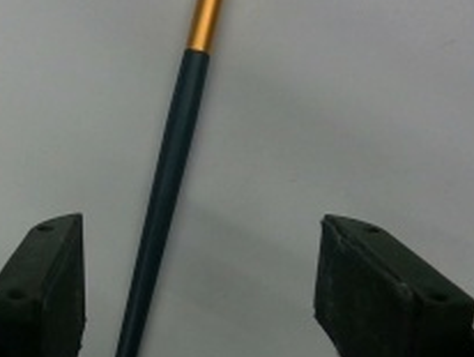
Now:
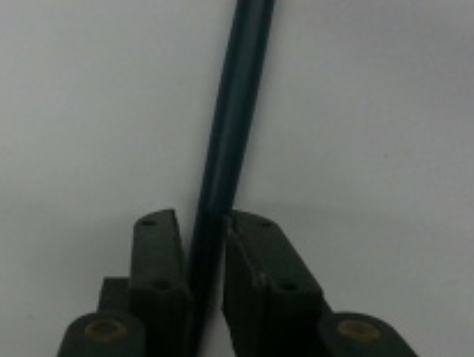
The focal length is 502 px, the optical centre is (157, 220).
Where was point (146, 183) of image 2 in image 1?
[106, 192]
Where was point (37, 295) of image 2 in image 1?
hidden
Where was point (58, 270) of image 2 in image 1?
hidden
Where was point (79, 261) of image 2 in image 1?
hidden
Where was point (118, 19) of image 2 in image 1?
[94, 69]
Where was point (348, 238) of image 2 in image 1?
[264, 244]
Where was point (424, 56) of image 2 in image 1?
[316, 109]
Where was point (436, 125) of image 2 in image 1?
[327, 160]
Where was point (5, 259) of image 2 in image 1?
out of view
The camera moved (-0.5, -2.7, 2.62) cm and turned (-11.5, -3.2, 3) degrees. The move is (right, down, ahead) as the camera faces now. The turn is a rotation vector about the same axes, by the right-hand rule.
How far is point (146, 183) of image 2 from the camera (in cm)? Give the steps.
In image 1: (106, 192)
Lens distortion: small
Corrected for the turn = (106, 192) rotated by (11.5, 3.2, -3) degrees = (129, 91)
Parallax in y = 91 - 183 = -92 px
Pixels from centre = 91 - 220 = -129 px
Depth = (focal length × move down - pixels from centre × move ahead) / parallax = (502 × (-2.7) - (-129) × 2.62) / (-92) = (-1355.4 - (-337.98)) / (-92) = -1017.42 / (-92) = 11.1 cm
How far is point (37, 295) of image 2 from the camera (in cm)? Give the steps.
In image 1: hidden, so can't triangulate
Estimated depth ≈ 11.6 cm
